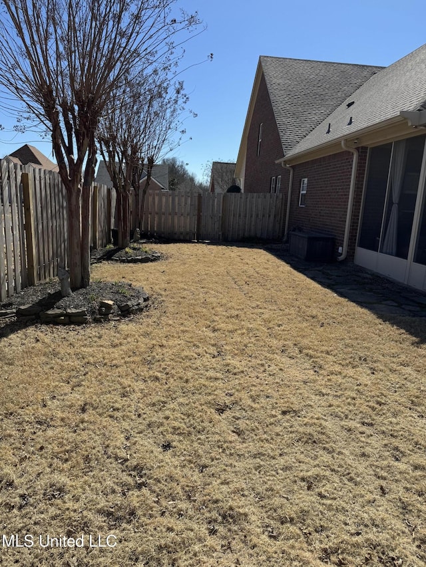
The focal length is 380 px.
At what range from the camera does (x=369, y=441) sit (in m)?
2.63

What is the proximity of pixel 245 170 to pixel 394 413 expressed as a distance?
21456 mm

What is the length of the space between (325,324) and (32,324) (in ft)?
12.0

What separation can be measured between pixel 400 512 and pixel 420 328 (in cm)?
320

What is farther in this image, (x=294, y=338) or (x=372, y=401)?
(x=294, y=338)

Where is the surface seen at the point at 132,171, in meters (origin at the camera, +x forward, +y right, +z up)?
(10.27, -2.21, 3.06)

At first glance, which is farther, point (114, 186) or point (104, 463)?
point (114, 186)

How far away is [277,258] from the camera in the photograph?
1002 cm

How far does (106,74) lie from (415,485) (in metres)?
4.97

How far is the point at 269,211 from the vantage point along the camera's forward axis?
1387 centimetres

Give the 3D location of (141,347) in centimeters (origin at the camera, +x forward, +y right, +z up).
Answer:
(400, -76, -69)

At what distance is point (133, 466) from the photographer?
233cm

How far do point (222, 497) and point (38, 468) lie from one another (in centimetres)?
113

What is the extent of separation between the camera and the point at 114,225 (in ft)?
37.0

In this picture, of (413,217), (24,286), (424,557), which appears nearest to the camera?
(424,557)

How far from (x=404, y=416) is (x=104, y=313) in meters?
3.47

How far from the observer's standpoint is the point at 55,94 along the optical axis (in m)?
4.45

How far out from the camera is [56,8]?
4.19m

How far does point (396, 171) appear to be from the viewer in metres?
7.27

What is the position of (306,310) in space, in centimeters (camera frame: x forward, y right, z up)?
(547, 136, -39)

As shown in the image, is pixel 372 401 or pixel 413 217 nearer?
pixel 372 401

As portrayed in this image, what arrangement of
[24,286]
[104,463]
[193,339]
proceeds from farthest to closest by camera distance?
[24,286]
[193,339]
[104,463]

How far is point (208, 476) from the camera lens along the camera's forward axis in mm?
2273
